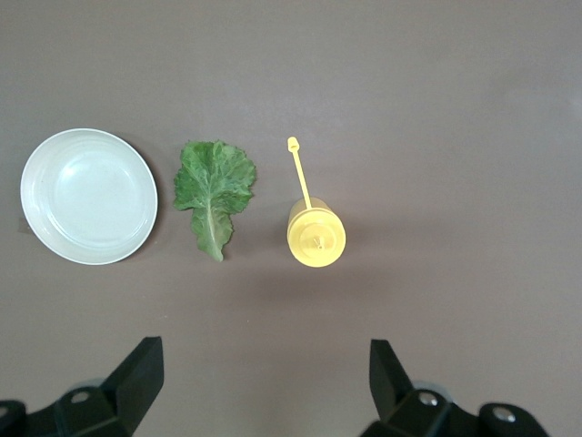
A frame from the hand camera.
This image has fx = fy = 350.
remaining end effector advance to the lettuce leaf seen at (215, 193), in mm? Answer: About 357 mm
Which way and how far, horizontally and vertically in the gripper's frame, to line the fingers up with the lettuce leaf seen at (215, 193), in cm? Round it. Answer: Left: 10 cm, up: 6 cm
